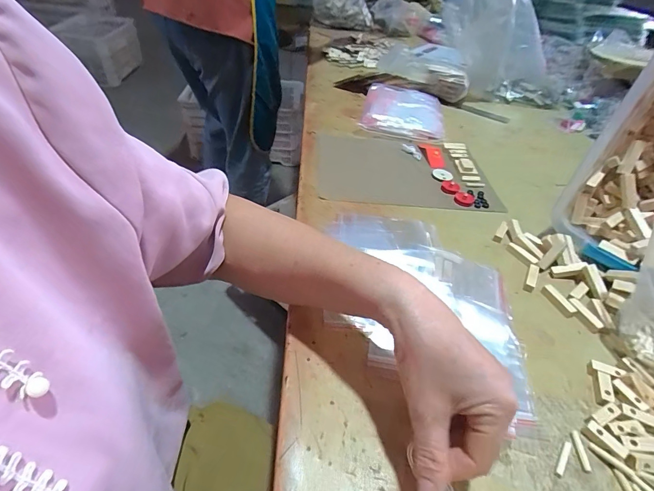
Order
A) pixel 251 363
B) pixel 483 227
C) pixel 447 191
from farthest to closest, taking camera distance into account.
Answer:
1. pixel 251 363
2. pixel 447 191
3. pixel 483 227

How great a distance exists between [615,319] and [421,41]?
1684 mm

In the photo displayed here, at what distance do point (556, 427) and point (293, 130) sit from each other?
7.182 ft

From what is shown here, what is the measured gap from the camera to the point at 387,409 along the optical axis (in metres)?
0.310

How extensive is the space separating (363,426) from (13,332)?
246 millimetres

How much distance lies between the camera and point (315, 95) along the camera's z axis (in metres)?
0.865

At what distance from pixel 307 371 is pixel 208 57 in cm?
94.4

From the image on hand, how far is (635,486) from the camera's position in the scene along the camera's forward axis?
27.7cm

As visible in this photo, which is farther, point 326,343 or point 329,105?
point 329,105

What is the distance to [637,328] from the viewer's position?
37.9 cm

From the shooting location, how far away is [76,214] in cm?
20.7

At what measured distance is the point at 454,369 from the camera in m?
0.231

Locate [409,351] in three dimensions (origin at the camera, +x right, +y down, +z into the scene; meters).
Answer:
(0.056, 0.072, 0.241)

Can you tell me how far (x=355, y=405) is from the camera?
30.9 centimetres

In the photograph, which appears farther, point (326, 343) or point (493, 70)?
point (493, 70)

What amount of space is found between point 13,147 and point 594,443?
452mm

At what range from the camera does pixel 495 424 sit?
224 millimetres

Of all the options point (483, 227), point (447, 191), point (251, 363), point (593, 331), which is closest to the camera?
point (593, 331)

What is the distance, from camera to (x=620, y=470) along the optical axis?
285mm

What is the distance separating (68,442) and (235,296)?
3.949ft

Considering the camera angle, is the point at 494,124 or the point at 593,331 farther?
the point at 494,124

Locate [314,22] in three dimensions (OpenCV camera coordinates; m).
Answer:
(-0.061, -1.073, 1.725)

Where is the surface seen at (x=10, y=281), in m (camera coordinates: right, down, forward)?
(-0.164, 0.019, 0.184)
